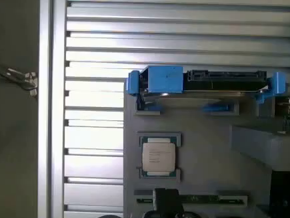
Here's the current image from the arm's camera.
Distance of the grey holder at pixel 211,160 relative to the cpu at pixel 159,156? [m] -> 0.070 meters
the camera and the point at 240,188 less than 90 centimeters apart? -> yes
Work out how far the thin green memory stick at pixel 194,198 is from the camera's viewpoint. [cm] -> 33.7 centimeters
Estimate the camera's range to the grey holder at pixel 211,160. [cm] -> 34.6 centimeters
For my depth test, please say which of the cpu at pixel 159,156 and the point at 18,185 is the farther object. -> the point at 18,185
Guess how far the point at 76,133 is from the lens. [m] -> 0.358 meters
